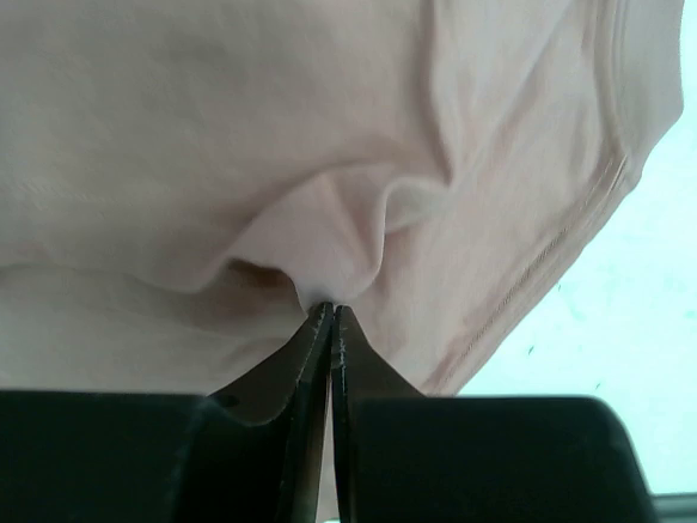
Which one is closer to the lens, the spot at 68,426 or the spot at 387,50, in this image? the spot at 68,426
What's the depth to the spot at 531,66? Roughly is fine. about 15 cm
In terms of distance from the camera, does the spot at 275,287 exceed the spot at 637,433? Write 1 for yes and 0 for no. 0
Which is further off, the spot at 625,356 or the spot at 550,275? the spot at 625,356
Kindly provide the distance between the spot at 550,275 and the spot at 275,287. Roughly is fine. about 11 cm
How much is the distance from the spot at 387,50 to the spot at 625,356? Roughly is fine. about 19 cm
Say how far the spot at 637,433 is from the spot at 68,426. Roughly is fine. about 30 cm
